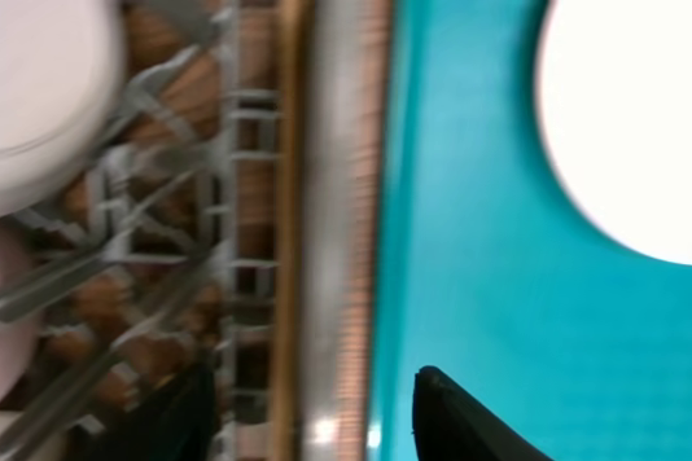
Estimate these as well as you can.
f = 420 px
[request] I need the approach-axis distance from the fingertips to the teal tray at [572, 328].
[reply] That'd be 11.7 centimetres.
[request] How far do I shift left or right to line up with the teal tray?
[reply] Probably 14.4 centimetres right.
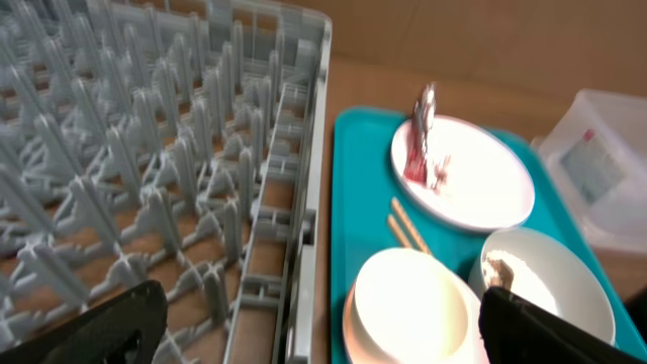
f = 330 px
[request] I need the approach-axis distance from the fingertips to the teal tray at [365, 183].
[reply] That'd be 28.1 centimetres.
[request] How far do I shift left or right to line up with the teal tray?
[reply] Probably 4.9 centimetres right.
